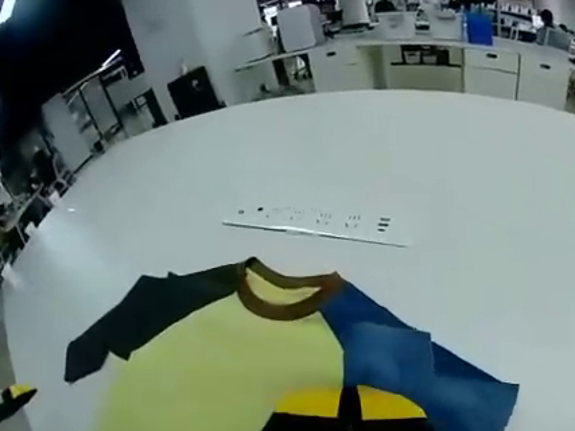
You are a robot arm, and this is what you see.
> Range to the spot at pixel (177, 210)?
Its depth is about 56.1 cm.
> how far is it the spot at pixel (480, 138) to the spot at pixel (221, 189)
Looks like 52.1 cm.
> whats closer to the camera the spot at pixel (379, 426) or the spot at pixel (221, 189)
The spot at pixel (379, 426).
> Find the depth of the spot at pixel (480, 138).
Estimated at 44.9 cm.
